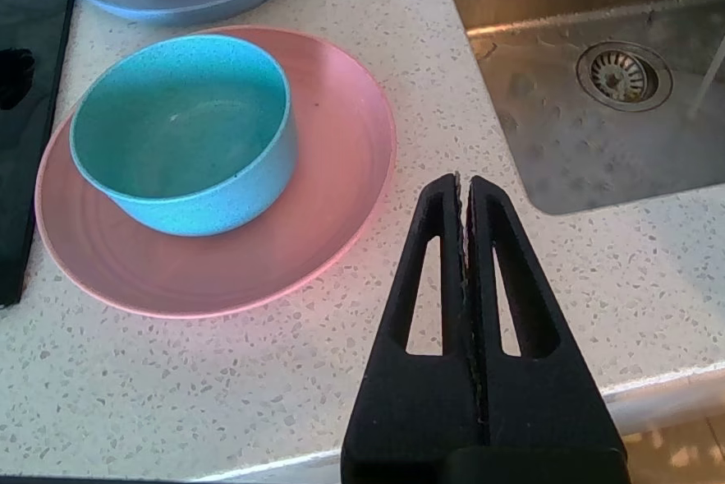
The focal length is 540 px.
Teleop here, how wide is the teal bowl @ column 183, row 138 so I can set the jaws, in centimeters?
Approx. 11.5 centimeters.

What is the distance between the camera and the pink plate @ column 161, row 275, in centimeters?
Approx. 29.4 centimeters.

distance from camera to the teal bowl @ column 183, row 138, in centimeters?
Approx. 32.9 centimeters.

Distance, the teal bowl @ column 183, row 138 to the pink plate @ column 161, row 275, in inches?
Approx. 3.5 inches.

